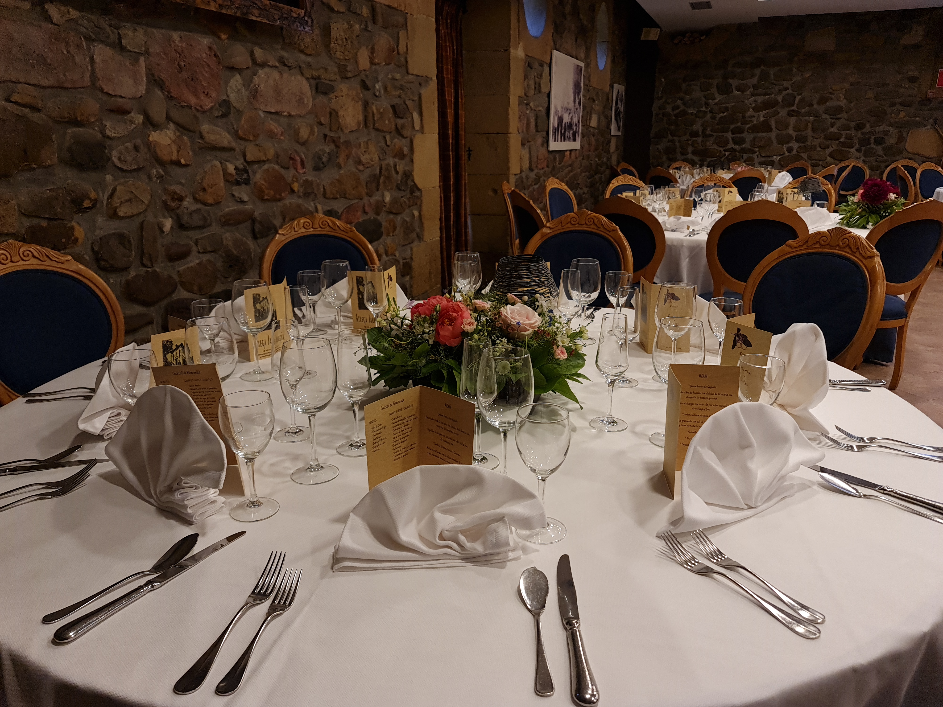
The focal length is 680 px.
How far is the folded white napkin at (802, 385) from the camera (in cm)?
121.1
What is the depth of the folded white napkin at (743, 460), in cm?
92.8
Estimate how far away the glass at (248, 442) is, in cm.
93.6
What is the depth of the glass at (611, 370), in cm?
117.1
